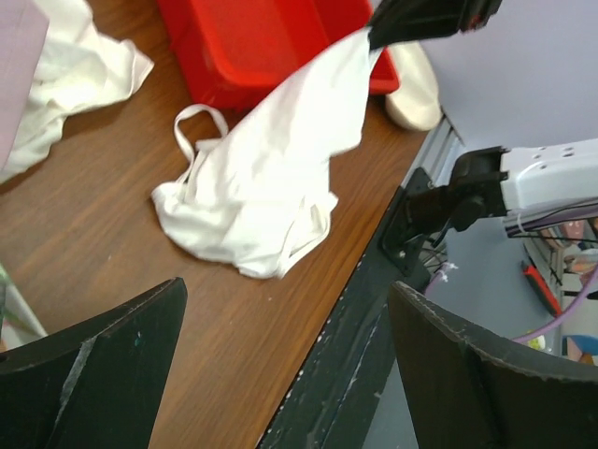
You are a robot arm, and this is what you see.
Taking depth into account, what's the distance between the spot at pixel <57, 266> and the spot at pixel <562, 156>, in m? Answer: 0.496 m.
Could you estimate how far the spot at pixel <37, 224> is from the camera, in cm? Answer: 25.4 cm.
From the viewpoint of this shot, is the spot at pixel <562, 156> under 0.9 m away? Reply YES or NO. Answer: YES.
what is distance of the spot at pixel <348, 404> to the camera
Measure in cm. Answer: 38.7 cm.
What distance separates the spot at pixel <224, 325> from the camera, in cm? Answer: 32.5 cm.
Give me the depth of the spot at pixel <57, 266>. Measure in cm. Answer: 25.6 cm.
